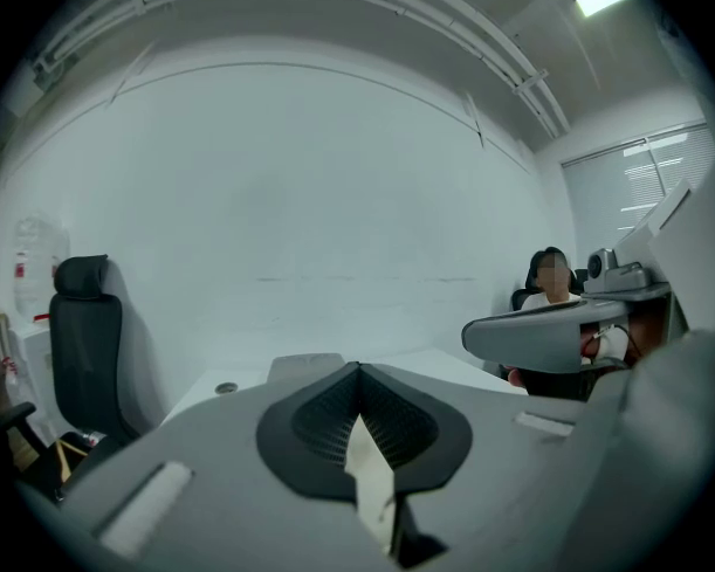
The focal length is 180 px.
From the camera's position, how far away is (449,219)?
0.761m

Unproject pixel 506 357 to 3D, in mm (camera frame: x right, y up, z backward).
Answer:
(90, -44, -85)

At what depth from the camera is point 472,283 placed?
817 mm

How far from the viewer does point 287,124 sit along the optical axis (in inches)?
20.02

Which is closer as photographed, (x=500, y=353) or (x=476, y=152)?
(x=500, y=353)

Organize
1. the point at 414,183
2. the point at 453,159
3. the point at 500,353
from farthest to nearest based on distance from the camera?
the point at 453,159, the point at 414,183, the point at 500,353

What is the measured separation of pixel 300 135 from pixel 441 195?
67.8 centimetres

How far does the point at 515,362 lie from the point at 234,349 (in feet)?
2.225

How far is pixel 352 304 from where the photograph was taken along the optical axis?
2.055 feet

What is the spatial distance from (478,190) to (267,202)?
3.603 feet

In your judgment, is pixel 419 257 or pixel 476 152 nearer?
pixel 419 257

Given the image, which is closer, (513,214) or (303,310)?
(303,310)

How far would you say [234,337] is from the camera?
0.506m

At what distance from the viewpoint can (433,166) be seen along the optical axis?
0.726 meters

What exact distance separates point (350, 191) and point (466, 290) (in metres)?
0.714

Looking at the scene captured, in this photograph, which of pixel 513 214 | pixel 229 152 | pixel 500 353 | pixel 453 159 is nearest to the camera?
pixel 500 353

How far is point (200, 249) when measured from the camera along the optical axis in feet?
1.501

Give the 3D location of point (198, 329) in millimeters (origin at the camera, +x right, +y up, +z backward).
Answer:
(-527, -148, -465)

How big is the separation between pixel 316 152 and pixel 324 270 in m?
0.451

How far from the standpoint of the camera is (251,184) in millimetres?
494

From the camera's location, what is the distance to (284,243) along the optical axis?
0.546 metres

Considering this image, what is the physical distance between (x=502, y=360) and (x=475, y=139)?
1.485 m

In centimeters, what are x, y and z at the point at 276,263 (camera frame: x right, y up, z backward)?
(-26.2, 7.1, -54.2)
